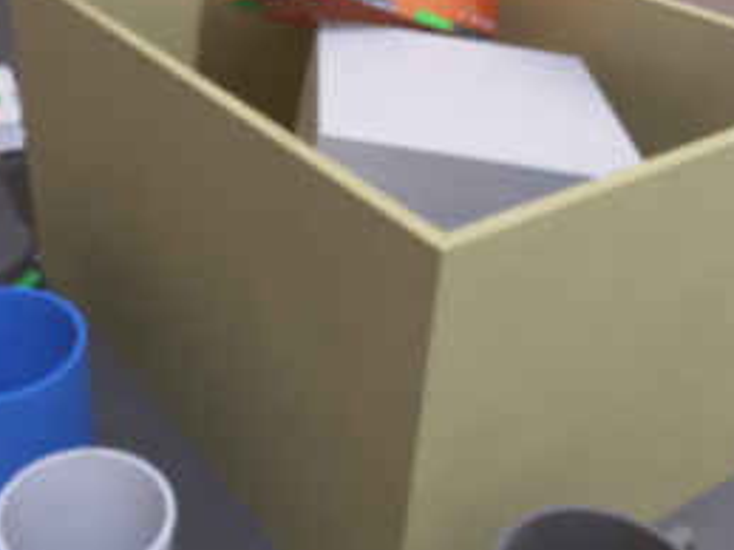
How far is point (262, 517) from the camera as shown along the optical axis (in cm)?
52.7

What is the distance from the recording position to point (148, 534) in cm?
43.8

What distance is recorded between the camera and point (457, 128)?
0.48 meters

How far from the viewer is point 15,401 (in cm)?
42.9

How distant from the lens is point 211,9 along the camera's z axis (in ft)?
2.26

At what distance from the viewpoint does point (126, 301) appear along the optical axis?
59.2cm

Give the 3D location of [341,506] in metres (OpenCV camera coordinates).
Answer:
(-0.012, 0.099, 0.456)

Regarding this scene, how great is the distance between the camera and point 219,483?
554 millimetres

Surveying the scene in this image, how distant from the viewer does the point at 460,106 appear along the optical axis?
50.6cm

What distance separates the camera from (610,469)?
0.50 meters
